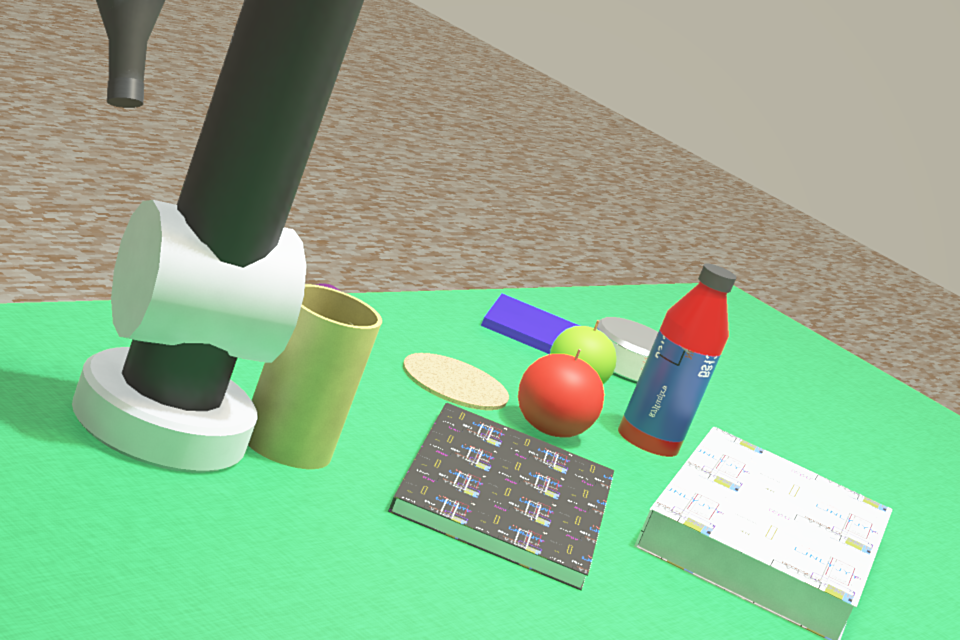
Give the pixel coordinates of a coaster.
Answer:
(455, 381)

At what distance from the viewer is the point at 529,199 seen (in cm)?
531.9

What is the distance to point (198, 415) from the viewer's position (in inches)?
51.27

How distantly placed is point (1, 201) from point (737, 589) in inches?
105.04

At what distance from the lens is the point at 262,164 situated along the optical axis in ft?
4.081

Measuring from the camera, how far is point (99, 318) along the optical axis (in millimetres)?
1492

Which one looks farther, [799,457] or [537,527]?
[799,457]

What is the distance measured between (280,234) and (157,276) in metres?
0.093

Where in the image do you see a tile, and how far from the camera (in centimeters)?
(525, 323), 182.9 centimeters

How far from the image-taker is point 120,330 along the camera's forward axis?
1289 mm

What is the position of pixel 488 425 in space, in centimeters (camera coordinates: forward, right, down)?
(153.9, 0.7, 8.5)

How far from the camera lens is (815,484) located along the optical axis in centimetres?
162.3

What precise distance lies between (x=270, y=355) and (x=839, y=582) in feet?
1.530

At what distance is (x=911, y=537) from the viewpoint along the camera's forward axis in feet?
5.546

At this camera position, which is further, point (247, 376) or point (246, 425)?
point (247, 376)

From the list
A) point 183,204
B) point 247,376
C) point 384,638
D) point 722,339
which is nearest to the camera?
point 384,638

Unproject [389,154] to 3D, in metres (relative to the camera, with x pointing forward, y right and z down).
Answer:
(5.228, -0.247, -0.451)

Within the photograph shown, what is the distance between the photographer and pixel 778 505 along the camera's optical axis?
154.5cm
